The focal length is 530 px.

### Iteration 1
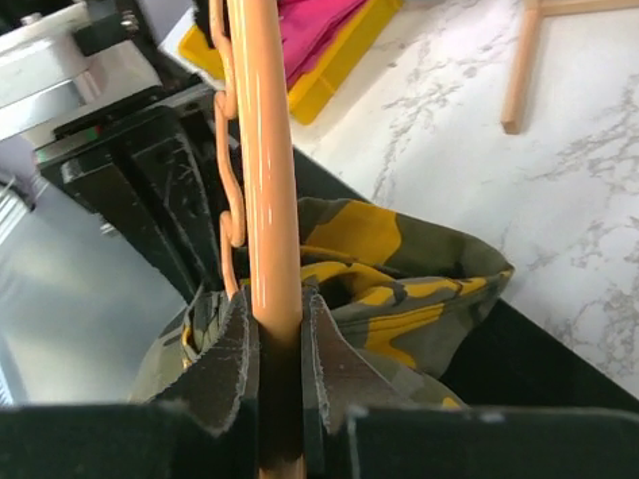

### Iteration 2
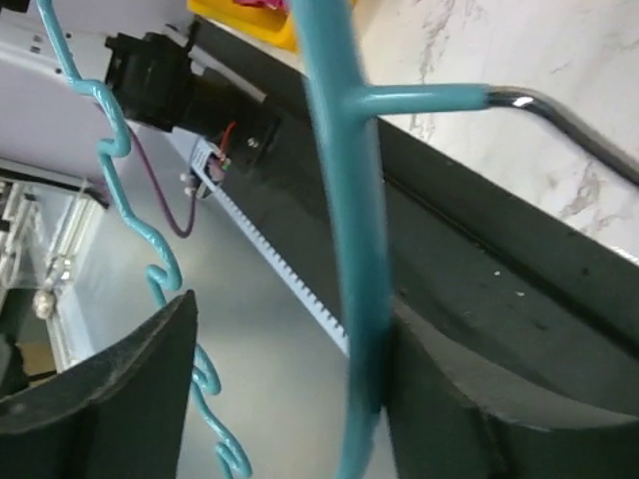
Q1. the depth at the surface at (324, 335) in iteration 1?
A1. about 110 millimeters

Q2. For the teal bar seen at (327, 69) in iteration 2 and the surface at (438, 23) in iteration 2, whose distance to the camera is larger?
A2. the surface at (438, 23) in iteration 2

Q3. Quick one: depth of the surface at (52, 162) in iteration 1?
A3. about 209 millimeters

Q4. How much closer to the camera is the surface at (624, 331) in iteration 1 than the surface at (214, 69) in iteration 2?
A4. 260 millimeters

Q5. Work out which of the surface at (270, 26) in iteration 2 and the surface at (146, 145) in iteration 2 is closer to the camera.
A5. the surface at (270, 26) in iteration 2

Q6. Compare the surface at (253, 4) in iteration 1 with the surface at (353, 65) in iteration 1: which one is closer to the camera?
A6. the surface at (253, 4) in iteration 1

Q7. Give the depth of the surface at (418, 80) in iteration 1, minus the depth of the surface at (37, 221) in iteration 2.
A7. -586 millimeters

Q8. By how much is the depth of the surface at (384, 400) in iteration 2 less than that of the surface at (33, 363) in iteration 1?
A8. 577 millimeters

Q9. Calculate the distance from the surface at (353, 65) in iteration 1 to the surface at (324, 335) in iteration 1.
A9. about 558 millimeters

